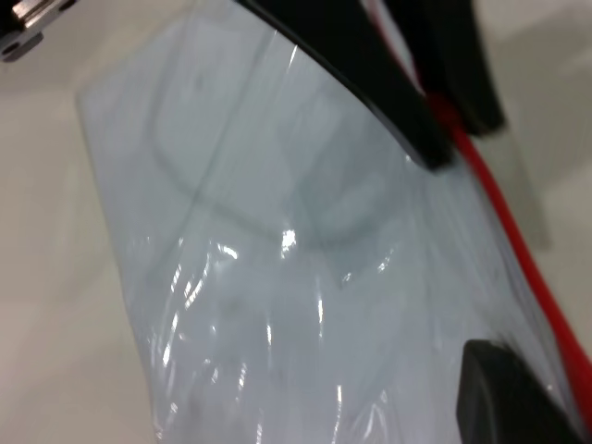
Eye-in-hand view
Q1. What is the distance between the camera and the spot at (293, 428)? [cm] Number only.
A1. 23.1

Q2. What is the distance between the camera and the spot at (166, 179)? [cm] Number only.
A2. 31.4

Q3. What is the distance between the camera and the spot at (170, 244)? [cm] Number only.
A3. 29.0

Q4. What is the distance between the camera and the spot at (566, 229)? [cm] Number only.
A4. 21.3

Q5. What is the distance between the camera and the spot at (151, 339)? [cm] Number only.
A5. 27.9

